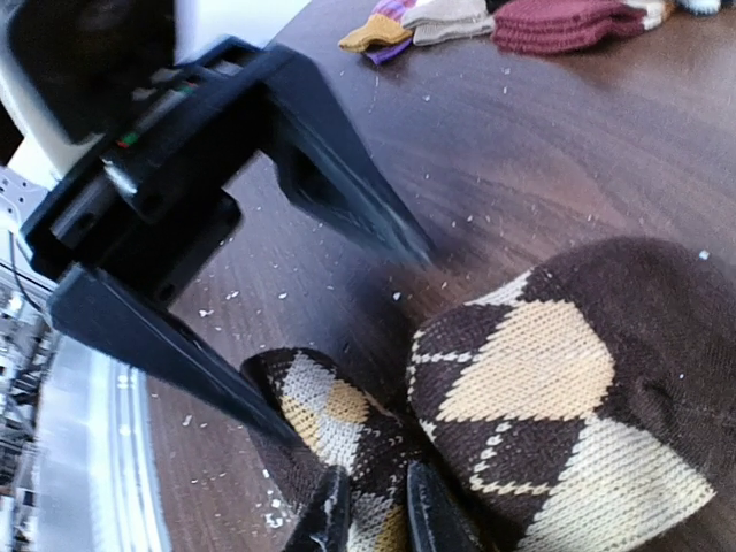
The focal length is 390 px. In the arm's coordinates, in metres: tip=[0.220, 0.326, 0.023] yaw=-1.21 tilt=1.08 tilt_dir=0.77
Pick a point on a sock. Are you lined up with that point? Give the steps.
Sock: at (570, 391)
Spot straight below the gripper: (427, 481)
Offset right in the picture ≈ 0.051 m
Offset up in the picture ≈ 0.016 m
Picture right, in the arm's axes = (cos(yaw), sin(yaw)) = (cos(-1.21), sin(-1.21)) = (0.353, -0.936)
Picture up, in the arm's axes = (-sin(yaw), cos(yaw)) = (0.936, 0.353)
Move = offset right × picture right + offset up × picture up = 0.051 × (0.353, -0.936) + 0.016 × (0.936, 0.353) = (0.033, -0.042) m
New position = tip + move = (0.220, 0.326) + (0.033, -0.042) = (0.253, 0.284) m
Length of the move = √(0.033² + (-0.042)²) = 0.053 m
Lined up (within 0.02 m)? 0.053 ≥ 0.02, so no
